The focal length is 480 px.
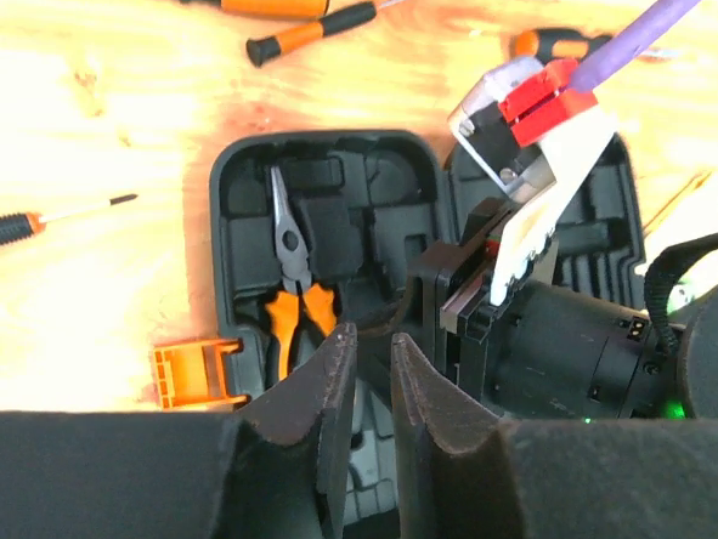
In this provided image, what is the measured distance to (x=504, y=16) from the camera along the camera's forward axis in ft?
1.21

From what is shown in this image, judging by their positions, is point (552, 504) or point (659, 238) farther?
point (659, 238)

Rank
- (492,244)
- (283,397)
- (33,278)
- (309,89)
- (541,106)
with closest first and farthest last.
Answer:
(283,397)
(541,106)
(492,244)
(33,278)
(309,89)

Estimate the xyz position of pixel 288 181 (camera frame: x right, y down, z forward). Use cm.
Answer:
(-4.2, -5.3, 28.9)

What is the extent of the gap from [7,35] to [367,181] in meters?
0.20

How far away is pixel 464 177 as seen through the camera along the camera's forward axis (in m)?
0.33

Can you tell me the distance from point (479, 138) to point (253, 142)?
0.477 feet

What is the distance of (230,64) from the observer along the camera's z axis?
0.943 ft

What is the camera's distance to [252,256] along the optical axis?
0.26 metres

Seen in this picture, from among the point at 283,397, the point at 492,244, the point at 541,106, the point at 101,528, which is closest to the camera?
the point at 101,528

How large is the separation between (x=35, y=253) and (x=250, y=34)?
0.17 m

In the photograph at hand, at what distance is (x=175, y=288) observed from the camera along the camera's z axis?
0.27 m

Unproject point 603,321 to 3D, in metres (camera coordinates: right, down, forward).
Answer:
(0.089, 0.019, 0.168)

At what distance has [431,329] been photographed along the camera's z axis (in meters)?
0.18

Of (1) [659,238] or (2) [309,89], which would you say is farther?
(1) [659,238]

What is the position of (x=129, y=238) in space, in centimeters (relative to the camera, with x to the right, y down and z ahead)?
(-12.6, -1.7, 26.3)

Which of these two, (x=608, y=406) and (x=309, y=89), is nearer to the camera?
(x=608, y=406)

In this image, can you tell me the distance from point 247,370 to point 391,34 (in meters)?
0.24

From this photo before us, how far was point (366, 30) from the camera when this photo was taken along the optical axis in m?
0.32

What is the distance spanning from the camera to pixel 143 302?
0.870ft

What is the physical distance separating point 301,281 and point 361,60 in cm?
15.7

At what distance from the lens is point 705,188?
0.43m

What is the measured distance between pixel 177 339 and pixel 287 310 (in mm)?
64
